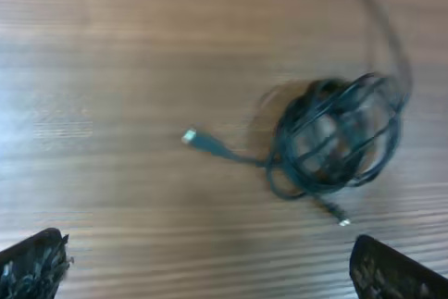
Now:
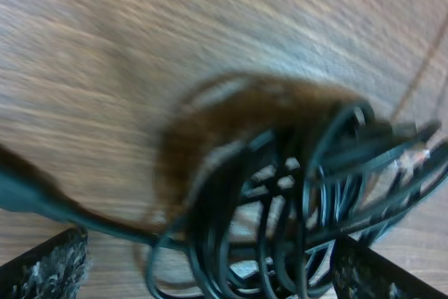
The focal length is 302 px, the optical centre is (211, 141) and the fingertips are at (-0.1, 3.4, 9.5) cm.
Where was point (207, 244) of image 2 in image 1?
[292, 154]
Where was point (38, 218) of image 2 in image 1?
[220, 159]
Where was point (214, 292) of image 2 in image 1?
[305, 178]
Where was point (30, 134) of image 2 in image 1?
[212, 126]
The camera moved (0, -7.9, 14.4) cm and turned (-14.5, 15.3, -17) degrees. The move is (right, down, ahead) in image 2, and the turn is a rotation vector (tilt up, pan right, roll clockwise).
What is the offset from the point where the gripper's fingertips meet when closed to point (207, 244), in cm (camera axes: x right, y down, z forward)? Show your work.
In image 1: (292, 154)
Lens distortion: small
With the camera's turn undone = (292, 154) rotated by (14.5, -15.3, 17) degrees = (215, 89)
Parallax in y = 89 - 244 = -155 px
Pixels from centre = 89 - 141 = -52 px
Depth = (focal length × move down - pixels from centre × move ahead) / parallax = (302 × (-7.9) - (-52) × 14.4) / (-155) = (-2385.8 - (-748.8)) / (-155) = -1637 / (-155) = 10.6 cm
Right of the camera = (x - centre x) × depth / focal length = (207 - 211) × 10.6 / 302 = -0.1 cm
Down from the camera = (y - centre y) × depth / focal length = (244 - 141) × 10.6 / 302 = 3.6 cm
Offset = (right, down, depth) - fingertips = (-0.1, 3.6, 10.6) - (-0.1, 3.4, 9.5) = (0.0, 0.2, 1.1) cm
Is that point where the fingertips would close? maybe
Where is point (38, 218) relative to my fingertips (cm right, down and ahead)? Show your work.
In image 1: (220, 159)
Lens distortion: small
With the camera's turn undone = (220, 159) rotated by (14.5, -15.3, 17) degrees = (144, 71)
Parallax in y = 71 - 218 = -147 px
Pixels from centre = 71 - 141 = -70 px
Depth = (focal length × move down - pixels from centre × move ahead) / parallax = (302 × (-7.9) - (-70) × 14.4) / (-147) = (-2385.8 - (-1008)) / (-147) = -1377.8 / (-147) = 9.4 cm
Right of the camera = (x - centre x) × depth / focal length = (38 - 211) × 9.4 / 302 = -5.4 cm
Down from the camera = (y - centre y) × depth / focal length = (218 - 141) × 9.4 / 302 = 2.4 cm
Offset = (right, down, depth) - fingertips = (-5.4, 2.4, 9.4) - (-0.1, 3.4, 9.5) = (-5.3, -1.0, -0.1) cm
Is that point where the fingertips would close? no
